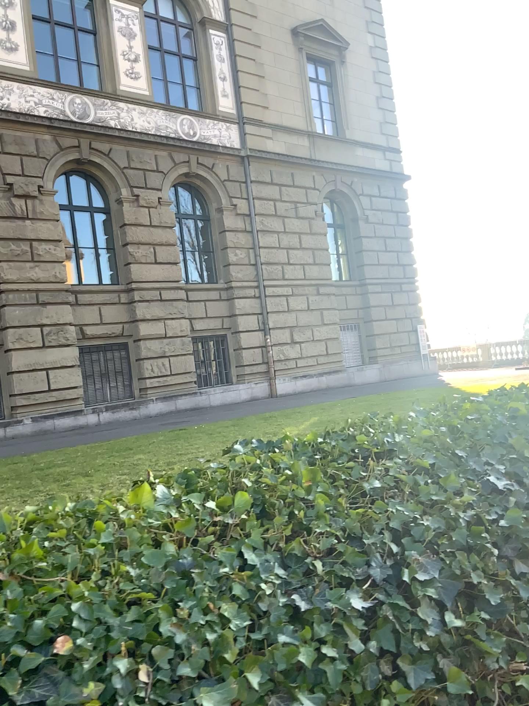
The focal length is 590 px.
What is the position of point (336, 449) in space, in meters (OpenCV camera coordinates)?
(0.23, 0.33, 1.83)

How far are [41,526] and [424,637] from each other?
33.5 inches

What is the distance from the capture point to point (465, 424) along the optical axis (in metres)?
2.15

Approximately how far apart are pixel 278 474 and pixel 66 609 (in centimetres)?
72

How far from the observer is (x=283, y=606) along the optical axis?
1177 millimetres

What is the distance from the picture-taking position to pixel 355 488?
161 cm

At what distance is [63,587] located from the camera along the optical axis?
3.59 ft

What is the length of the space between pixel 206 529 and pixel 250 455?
0.48 meters

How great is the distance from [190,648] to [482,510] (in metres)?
0.92

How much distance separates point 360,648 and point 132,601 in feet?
1.46

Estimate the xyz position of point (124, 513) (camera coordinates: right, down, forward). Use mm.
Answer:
(-331, 398, 1391)

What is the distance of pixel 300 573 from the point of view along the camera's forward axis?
1274 mm

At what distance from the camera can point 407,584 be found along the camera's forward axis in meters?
1.32

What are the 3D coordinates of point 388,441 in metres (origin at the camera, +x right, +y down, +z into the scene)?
(0.41, 0.32, 1.94)

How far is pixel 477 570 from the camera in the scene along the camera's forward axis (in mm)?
1416

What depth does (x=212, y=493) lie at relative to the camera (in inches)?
59.6

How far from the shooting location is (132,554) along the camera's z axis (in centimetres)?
121
